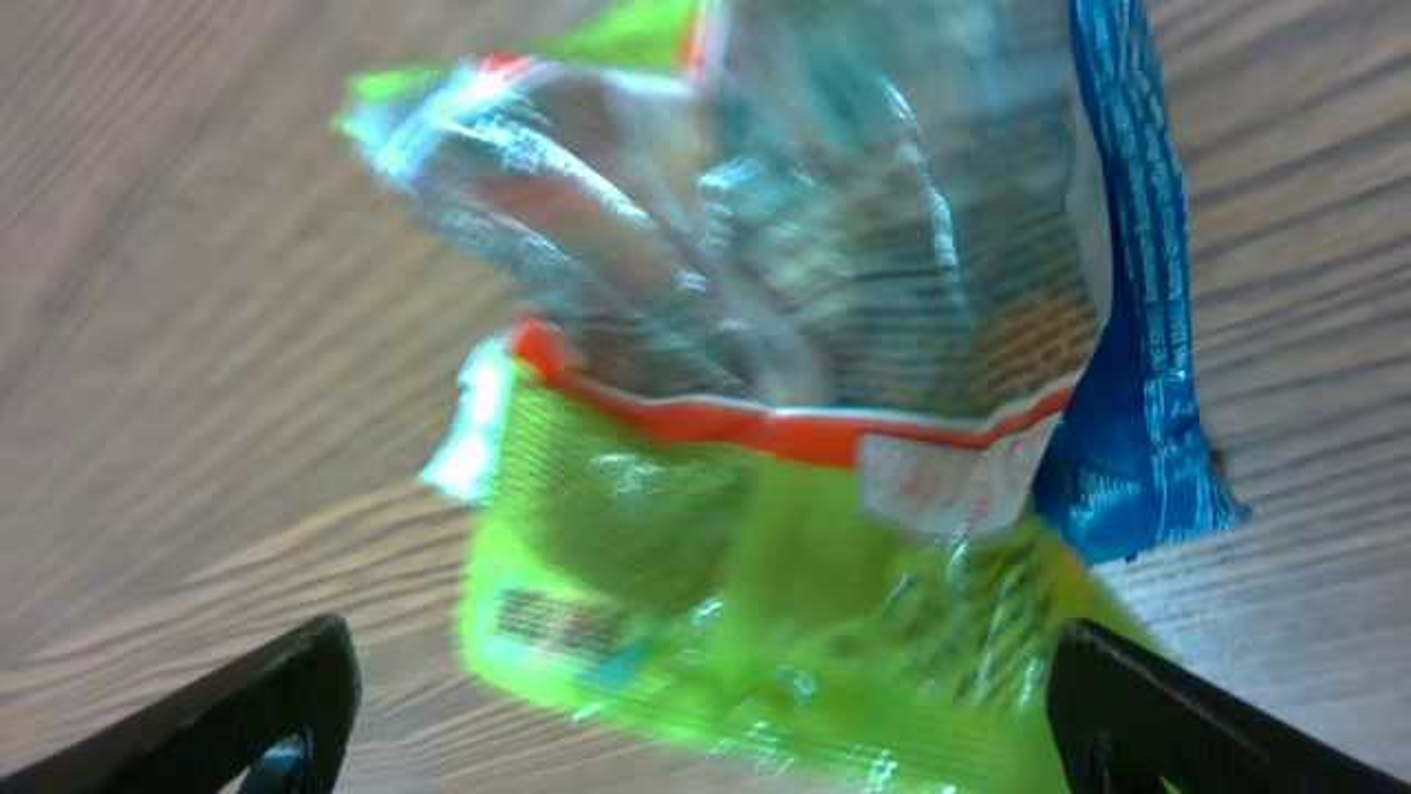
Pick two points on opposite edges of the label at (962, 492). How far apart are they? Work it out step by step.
Actual size ≈ 1.7 cm
Opposite edges: (958, 448), (968, 537)
Size in pixels = √((968 − 958)² + (537 − 448)²) = 90 px
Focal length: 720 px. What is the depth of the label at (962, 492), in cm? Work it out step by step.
Depth = focal length × actual size / size in pixels = 720 × 1.7 / 90 = 13.6 cm
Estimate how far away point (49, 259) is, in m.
0.24
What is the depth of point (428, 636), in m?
0.25
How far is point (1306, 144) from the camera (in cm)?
13.0
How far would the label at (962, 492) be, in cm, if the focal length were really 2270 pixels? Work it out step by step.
Depth = focal length × actual size / size in pixels = 2270 × 1.7 / 90 = 42.9 cm
